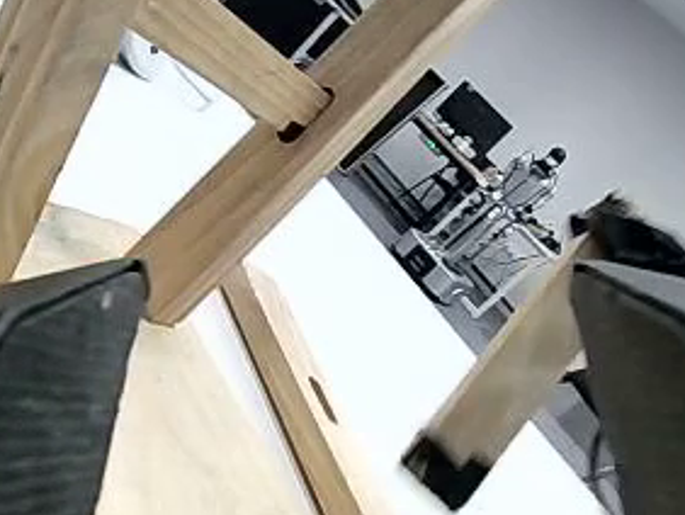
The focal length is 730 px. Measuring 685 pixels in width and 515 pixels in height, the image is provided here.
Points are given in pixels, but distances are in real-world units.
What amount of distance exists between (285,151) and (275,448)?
145 mm

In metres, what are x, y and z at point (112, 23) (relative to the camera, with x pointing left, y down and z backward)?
(0.064, -0.066, -0.204)

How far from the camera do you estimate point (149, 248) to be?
0.31 meters

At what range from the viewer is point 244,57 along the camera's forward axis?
25.6cm

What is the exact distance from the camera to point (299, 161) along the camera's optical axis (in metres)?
0.30

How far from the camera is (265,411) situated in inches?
14.56

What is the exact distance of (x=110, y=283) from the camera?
8.8cm

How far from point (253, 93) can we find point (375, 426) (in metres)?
0.26

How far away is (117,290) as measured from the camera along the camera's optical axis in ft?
0.29

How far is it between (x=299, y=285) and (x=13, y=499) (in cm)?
47.9

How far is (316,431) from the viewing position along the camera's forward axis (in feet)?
1.18

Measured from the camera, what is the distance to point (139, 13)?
221mm

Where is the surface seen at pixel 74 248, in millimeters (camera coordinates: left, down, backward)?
(109, -4, -300)

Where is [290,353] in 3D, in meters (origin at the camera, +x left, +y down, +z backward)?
(0.028, 0.052, -0.397)

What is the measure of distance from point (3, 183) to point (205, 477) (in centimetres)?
11.7

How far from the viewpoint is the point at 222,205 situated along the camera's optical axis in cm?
30.4
